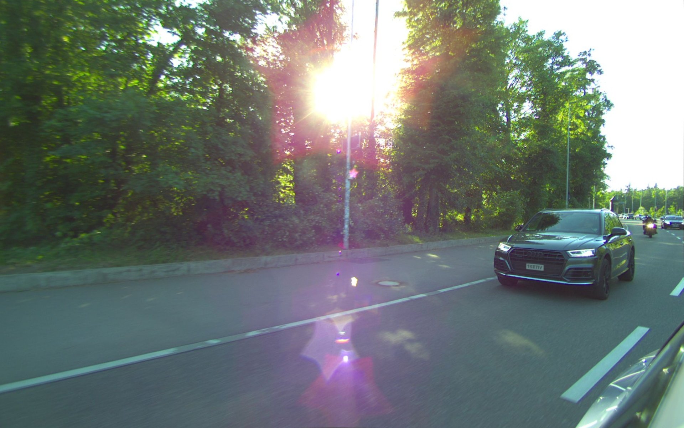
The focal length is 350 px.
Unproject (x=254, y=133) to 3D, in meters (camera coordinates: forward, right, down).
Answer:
(11.62, -2.74, -2.40)

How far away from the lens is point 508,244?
7352 millimetres

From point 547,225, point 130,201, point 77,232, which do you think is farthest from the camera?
point 130,201

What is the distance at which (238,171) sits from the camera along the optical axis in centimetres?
1019

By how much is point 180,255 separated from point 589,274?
8.75 m

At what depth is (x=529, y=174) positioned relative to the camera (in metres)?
30.9

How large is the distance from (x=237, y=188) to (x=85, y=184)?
514 centimetres

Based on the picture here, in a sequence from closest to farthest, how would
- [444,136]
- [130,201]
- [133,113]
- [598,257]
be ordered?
[598,257]
[133,113]
[130,201]
[444,136]

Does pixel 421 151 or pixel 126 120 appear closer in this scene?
pixel 126 120

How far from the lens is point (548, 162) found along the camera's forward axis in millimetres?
30588

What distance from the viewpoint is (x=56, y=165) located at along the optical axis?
992 cm

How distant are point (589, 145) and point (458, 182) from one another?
3636 cm

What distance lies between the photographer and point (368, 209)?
1368 centimetres

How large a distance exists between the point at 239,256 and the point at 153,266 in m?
2.23

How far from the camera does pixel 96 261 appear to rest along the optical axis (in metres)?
7.90

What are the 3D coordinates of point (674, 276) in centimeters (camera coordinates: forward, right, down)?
(874, 834, 158)

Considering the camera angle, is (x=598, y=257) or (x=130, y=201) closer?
(x=598, y=257)

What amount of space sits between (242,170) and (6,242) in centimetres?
595

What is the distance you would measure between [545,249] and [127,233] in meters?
10.4

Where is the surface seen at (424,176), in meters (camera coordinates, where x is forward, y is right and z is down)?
(17.70, 4.36, -1.61)

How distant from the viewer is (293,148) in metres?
15.6

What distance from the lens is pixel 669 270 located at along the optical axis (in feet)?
32.1

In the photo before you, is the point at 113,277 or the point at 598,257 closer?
the point at 598,257
